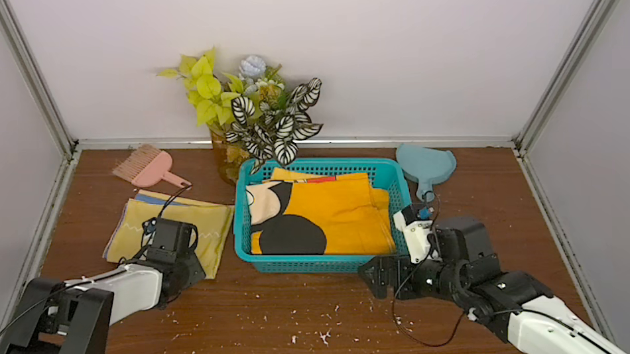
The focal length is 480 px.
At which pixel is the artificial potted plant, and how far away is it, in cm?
(259, 113), 93.2 cm
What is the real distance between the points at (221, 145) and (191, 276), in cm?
31.7
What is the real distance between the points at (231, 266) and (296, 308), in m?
0.16
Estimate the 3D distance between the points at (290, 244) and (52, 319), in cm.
50.9
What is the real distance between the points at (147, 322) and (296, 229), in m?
0.35
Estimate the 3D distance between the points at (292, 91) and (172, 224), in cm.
37.6
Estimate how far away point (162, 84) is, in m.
0.99
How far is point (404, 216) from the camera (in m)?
0.77
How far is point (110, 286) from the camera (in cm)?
57.3
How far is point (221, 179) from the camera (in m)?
1.16
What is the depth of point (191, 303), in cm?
95.4
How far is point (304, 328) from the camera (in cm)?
92.1
